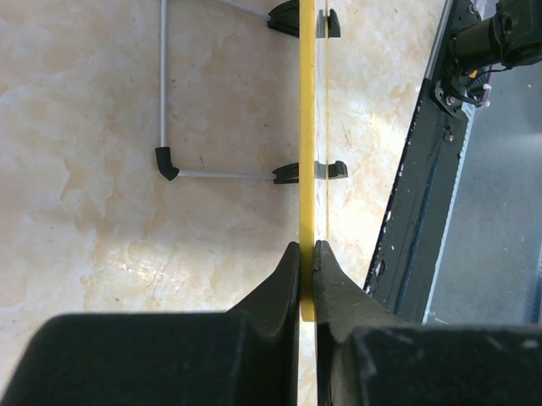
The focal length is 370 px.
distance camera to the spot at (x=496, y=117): 60.4 cm
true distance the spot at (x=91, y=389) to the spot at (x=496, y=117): 72.4 cm
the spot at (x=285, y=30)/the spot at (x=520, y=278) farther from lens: the spot at (x=520, y=278)
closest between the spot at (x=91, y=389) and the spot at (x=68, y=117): the spot at (x=91, y=389)
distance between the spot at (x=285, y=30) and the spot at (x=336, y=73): 7.4 cm
